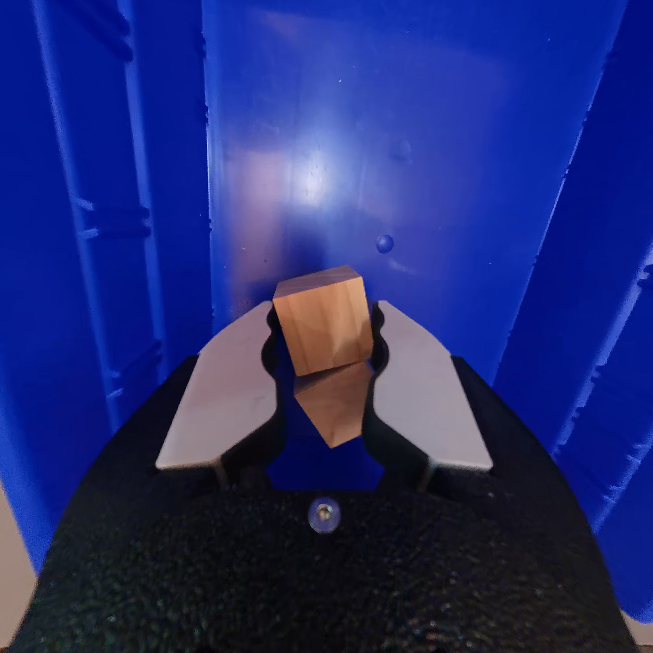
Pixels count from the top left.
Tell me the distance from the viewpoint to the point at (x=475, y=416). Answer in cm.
7.1
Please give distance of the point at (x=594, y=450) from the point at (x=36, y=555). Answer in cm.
20.9
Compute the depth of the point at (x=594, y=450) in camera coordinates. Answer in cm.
13.0
